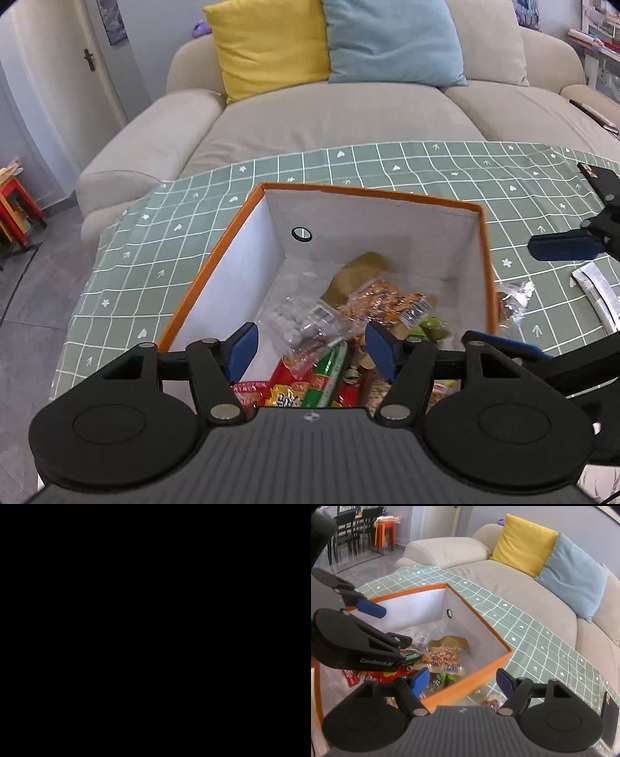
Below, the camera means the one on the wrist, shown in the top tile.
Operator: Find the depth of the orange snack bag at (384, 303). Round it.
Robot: About 0.25 metres.
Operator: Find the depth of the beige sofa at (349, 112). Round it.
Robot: About 0.62 metres.
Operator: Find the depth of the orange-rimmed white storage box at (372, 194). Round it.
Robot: About 0.25 metres.
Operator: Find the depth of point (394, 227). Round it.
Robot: About 0.27 metres.
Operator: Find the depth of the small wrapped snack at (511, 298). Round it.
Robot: About 0.23 metres.
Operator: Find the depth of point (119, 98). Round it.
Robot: About 1.93 metres.
